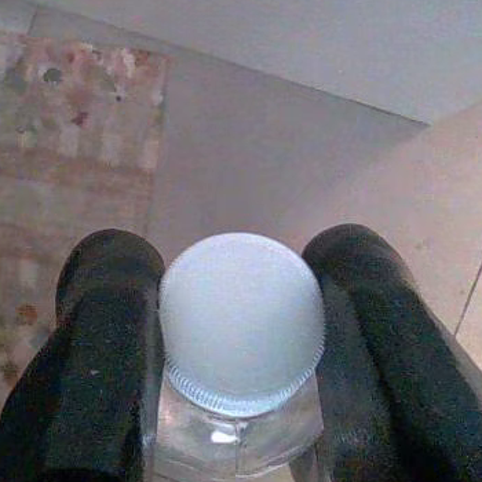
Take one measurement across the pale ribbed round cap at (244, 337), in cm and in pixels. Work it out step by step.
Actual size ≈ 2.9 cm
Edges: (231, 233), (254, 414)
Apparent size = √((254 - 231)² + (414 - 233)²) = 182 px
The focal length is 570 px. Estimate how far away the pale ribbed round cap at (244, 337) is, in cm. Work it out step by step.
Depth = focal length × actual size / apparent size = 570 × 2.9 / 182 = 9.1 cm
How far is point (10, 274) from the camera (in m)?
0.702
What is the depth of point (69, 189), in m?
0.685
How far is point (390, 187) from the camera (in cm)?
64.2
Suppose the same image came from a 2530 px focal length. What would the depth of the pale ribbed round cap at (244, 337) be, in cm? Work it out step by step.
Depth = focal length × actual size / apparent size = 2530 × 2.9 / 182 = 40.3 cm
